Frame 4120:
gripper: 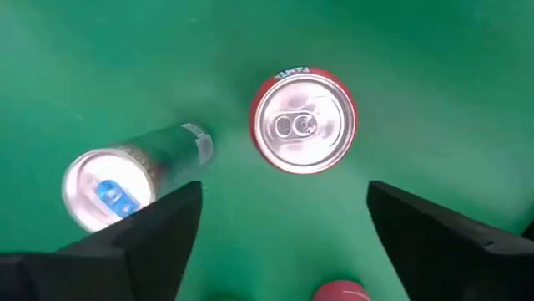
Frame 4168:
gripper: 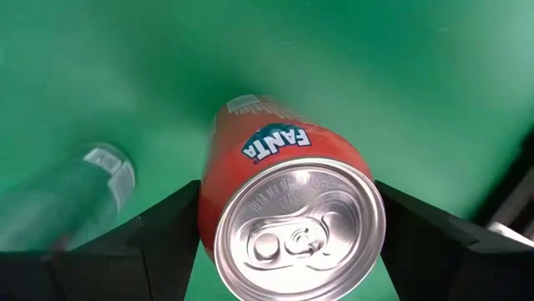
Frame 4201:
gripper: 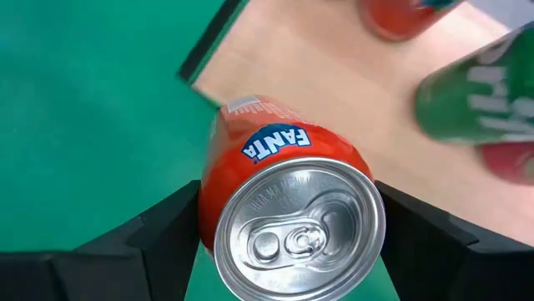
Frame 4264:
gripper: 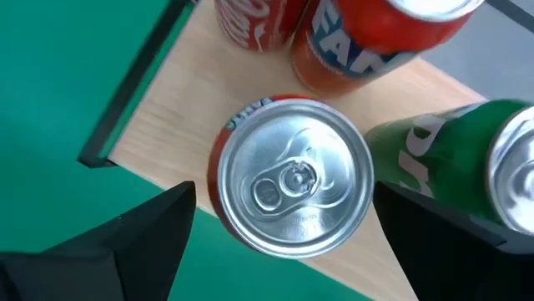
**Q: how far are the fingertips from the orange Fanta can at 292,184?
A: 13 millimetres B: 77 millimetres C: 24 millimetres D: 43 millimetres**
A

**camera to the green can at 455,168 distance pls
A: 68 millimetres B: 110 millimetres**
B

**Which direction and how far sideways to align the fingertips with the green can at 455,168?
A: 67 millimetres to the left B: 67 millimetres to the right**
B

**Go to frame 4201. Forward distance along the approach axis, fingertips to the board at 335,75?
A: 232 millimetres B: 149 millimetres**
B

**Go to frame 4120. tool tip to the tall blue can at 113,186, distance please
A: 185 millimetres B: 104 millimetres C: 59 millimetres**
B

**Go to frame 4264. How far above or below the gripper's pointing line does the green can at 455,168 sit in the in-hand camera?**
9 millimetres up

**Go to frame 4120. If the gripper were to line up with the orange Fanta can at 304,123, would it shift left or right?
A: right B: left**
A

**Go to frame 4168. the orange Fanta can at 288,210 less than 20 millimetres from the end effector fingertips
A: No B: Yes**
A

